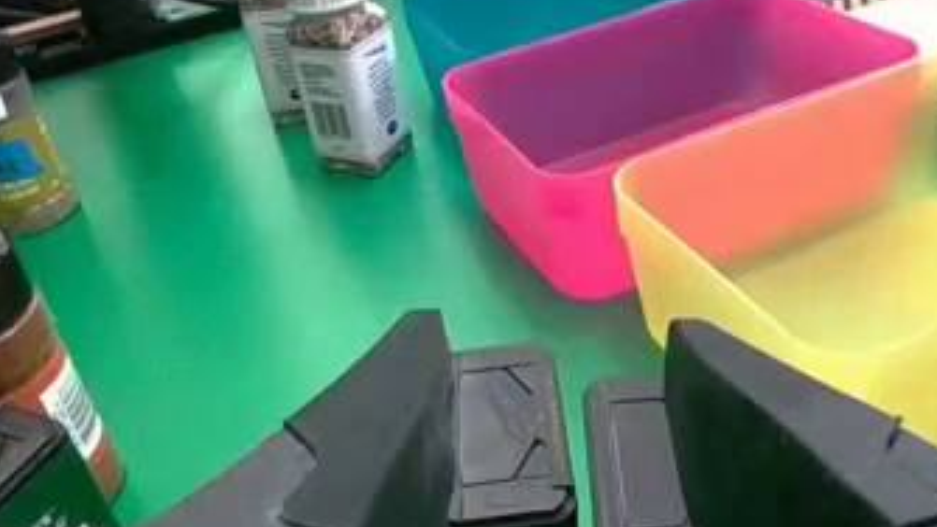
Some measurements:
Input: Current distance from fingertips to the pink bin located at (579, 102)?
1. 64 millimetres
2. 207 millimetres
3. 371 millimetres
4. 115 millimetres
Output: 3.
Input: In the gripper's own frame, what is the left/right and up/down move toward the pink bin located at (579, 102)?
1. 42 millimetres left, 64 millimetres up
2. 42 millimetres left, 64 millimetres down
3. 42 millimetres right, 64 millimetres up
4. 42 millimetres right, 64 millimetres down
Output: 4.
